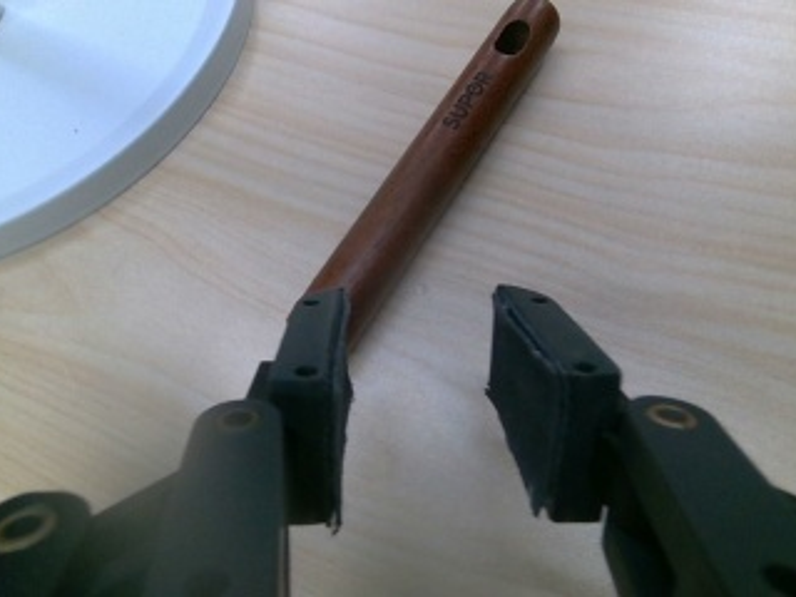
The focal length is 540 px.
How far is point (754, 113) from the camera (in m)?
0.153
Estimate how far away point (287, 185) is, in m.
0.165
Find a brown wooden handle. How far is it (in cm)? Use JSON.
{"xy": [379, 247], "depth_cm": 13.8}
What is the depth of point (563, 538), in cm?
11.6
